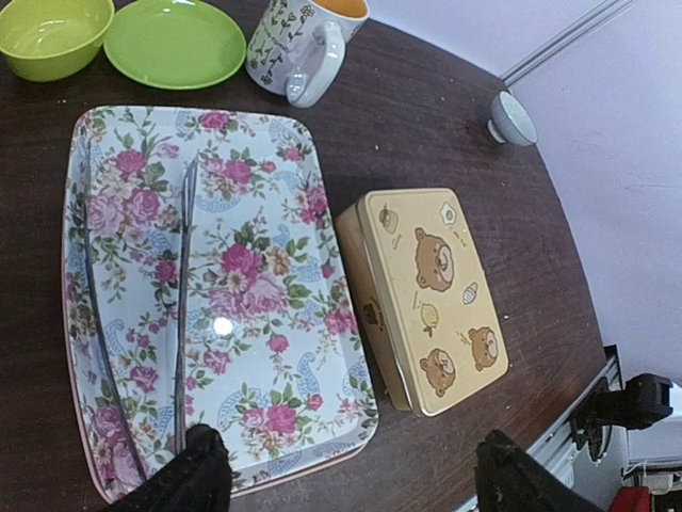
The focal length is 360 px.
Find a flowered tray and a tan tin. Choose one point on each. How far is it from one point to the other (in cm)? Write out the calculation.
Flowered tray: at (278, 376), depth ≈ 25.6 cm
Tan tin: at (422, 299), depth ≈ 28.9 cm
Gap in the image plane ≈ 12.5 cm
Depth gap = 28.9 − 25.6 = 3.3 cm
Distance = √(gap in the image plane² + depth gap²) = √(12.5² + 3.3²) = 12.9 cm
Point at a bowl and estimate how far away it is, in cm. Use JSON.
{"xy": [509, 125], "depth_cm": 53.6}
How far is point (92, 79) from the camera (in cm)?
23.7
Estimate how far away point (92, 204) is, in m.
0.214
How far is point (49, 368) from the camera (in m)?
0.173
